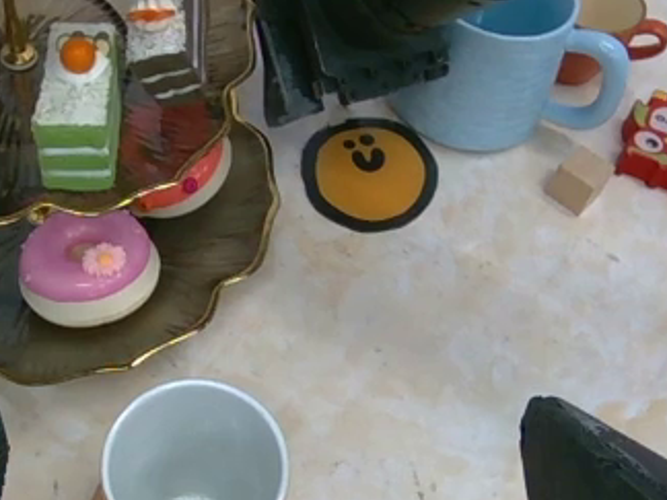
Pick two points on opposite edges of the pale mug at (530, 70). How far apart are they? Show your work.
Physical span ≈ 11.9 cm
Edges: (416, 130), (604, 33)
Apparent span = √((604 - 416)² + (130 - 33)²) = 212 px
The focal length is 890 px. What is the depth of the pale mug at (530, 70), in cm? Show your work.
Depth = focal length × physical span / apparent span = 890 × 11.9 / 212 = 50.0 cm
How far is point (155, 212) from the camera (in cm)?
47.4
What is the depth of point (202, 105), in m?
0.376
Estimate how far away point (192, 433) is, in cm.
35.7
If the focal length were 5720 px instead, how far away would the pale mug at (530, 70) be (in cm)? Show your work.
Depth = focal length × physical span / apparent span = 5720 × 11.9 / 212 = 321.1 cm
